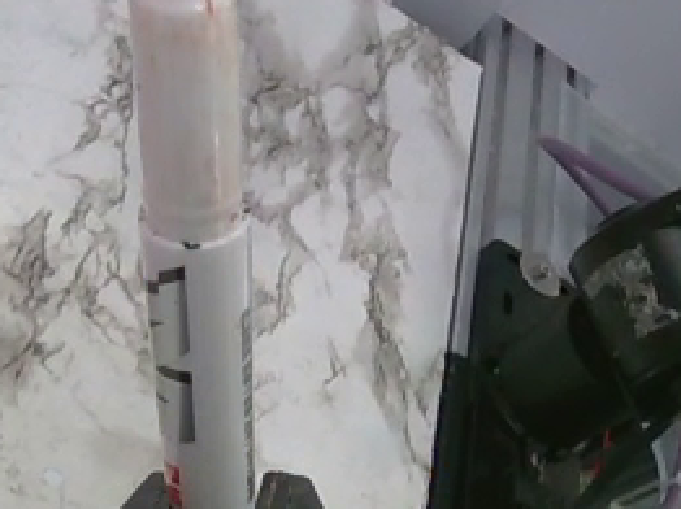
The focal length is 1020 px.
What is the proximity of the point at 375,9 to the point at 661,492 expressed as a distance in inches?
13.21

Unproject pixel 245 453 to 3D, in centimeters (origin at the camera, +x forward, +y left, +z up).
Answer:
(11.0, 1.0, -2.2)

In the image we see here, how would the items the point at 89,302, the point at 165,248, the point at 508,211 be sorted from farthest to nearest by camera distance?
1. the point at 508,211
2. the point at 89,302
3. the point at 165,248

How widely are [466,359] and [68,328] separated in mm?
215

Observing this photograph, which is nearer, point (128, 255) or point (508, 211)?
point (128, 255)

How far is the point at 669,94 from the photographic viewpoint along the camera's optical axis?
0.744 metres

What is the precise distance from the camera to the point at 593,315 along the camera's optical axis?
0.457 meters

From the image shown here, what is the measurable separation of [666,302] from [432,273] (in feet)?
0.488

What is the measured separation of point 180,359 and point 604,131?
0.676m

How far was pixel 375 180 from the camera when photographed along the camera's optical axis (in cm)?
56.3

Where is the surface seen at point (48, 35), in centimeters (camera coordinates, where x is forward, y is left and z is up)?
(47.7, 13.6, 10.1)

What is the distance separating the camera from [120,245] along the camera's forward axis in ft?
1.426

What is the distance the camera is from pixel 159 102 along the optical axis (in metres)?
0.084

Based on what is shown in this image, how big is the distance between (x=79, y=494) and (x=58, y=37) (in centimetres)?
22.7

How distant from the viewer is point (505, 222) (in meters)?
0.610

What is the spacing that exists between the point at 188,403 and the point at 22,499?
0.271 meters

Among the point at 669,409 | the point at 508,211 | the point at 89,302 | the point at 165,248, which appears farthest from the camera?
the point at 508,211

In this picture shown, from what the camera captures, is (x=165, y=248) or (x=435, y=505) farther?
(x=435, y=505)

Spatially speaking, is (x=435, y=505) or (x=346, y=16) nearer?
(x=435, y=505)

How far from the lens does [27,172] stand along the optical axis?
426 mm

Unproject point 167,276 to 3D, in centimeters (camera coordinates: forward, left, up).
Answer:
(9.3, 1.6, -0.2)

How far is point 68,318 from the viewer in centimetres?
39.9

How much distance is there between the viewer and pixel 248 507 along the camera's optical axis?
4.57 inches
